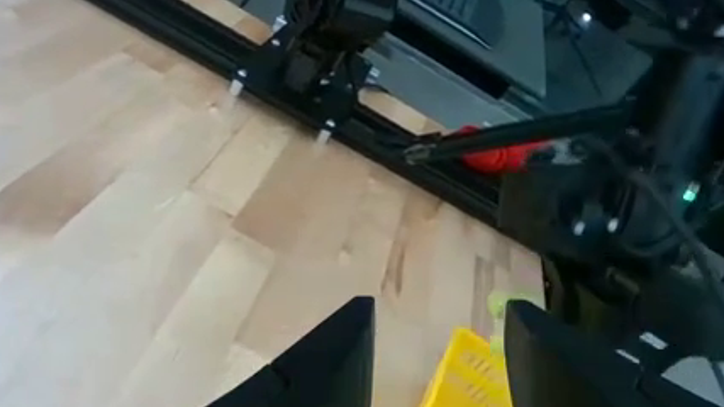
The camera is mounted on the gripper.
1. Please verify whether the lens is less than 800 millimetres from the surface at (153, 287).
yes
2. Could you estimate how far the surface at (543, 231) is from the camera, in mm? Leave out the unit.
303
3. What's the range from the camera to the surface at (39, 90), in mm? Leave out the unit.
479
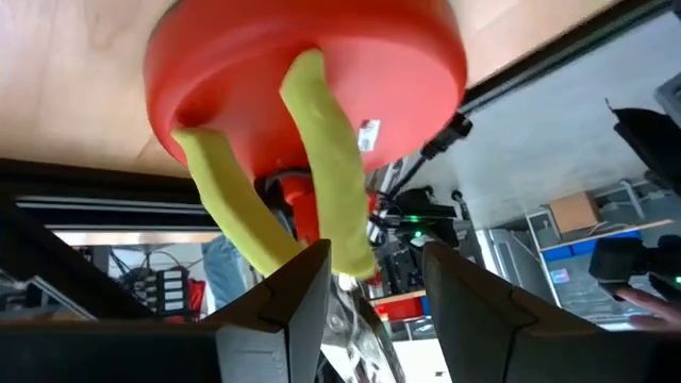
4. Please verify whether the lens is less than 5800 millimetres from the surface at (459, 189).
yes
5. Could you estimate how far the surface at (404, 144) is from the camera, in mm? Leave out the unit.
211
6. What's the range from the camera to the surface at (649, 79), in mm? Leave out the unit.
1896
